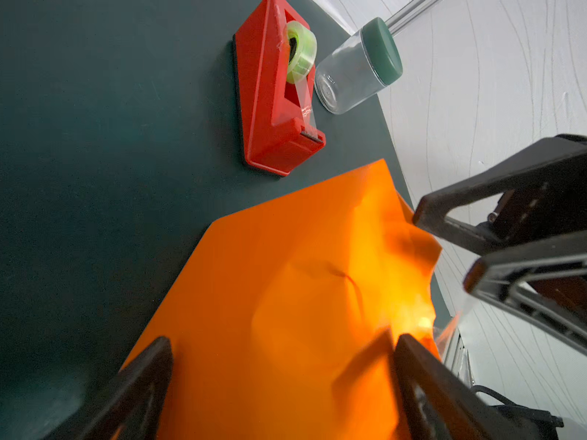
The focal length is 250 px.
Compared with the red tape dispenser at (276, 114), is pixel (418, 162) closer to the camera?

no

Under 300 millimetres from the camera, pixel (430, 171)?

no

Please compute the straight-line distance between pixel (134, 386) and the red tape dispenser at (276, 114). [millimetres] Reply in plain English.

The vector from pixel (134, 386) to the red tape dispenser at (276, 114) has a length of 203 millimetres.

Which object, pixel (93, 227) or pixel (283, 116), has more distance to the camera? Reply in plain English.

Of pixel (93, 227) and pixel (283, 116), the one farther from the camera is pixel (283, 116).

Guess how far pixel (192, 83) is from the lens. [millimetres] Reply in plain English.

From the lens, pixel (192, 83) is about 216 millimetres away.

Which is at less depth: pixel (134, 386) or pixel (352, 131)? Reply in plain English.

From the camera's viewpoint, the closer of pixel (134, 386) and pixel (352, 131) is pixel (134, 386).

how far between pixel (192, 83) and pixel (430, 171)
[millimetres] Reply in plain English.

In the real scene, pixel (192, 83) and pixel (430, 171) are separated by 609 millimetres, point to point.

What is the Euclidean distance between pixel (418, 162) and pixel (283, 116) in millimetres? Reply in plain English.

Measured in 3D, the distance from pixel (418, 162) to pixel (283, 116) is 544 millimetres.

